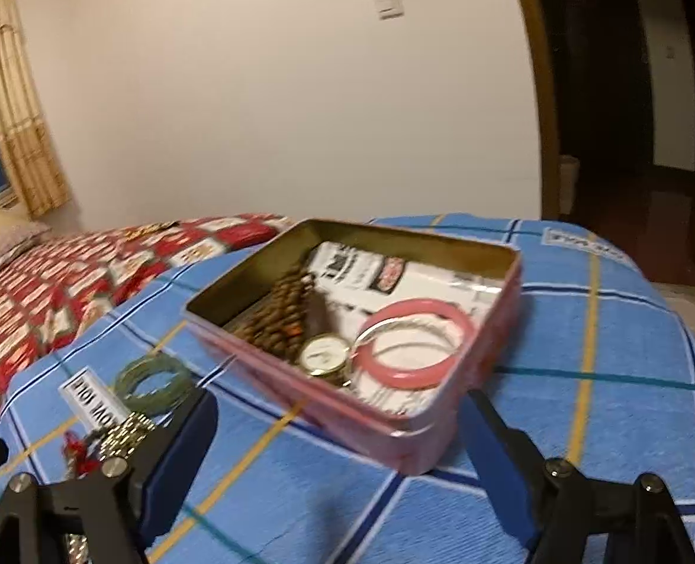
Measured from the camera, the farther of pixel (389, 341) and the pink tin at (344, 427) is pixel (389, 341).
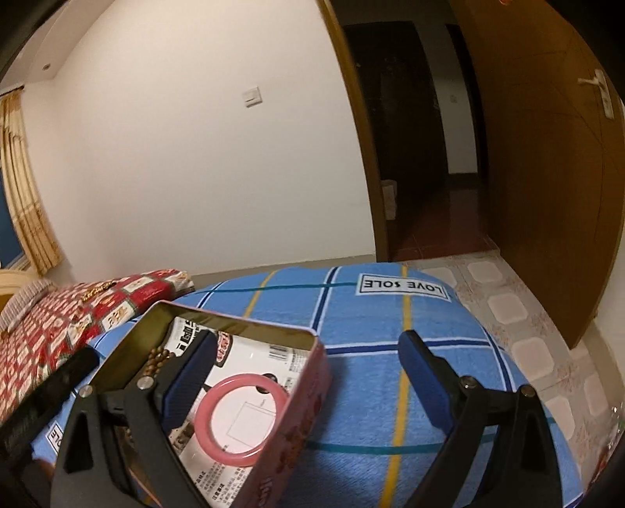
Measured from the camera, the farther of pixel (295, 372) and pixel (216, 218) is pixel (216, 218).
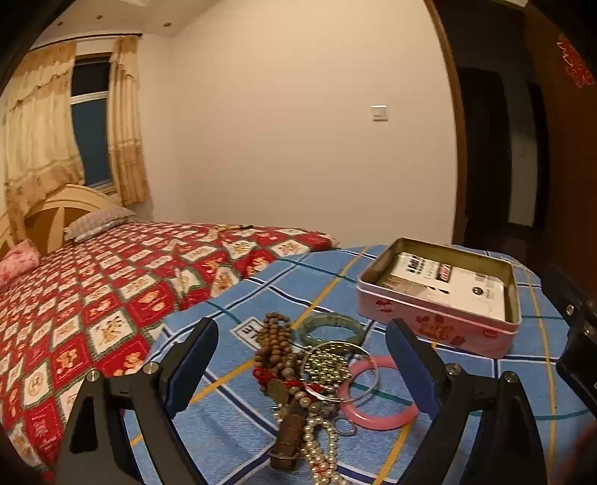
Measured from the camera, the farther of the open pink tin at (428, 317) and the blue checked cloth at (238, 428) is the open pink tin.
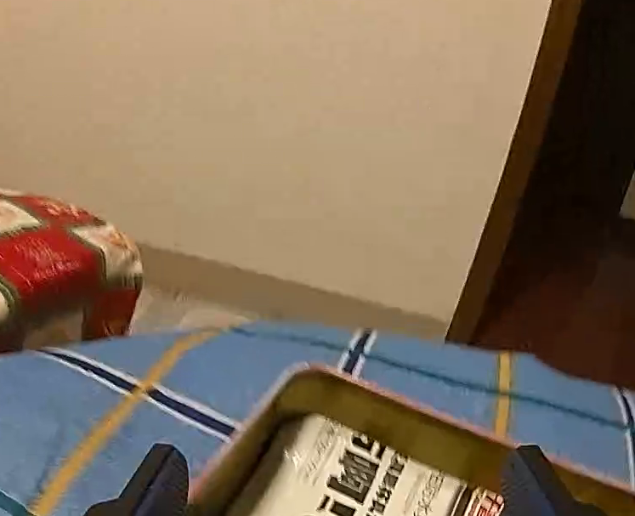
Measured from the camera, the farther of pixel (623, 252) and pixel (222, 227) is pixel (623, 252).
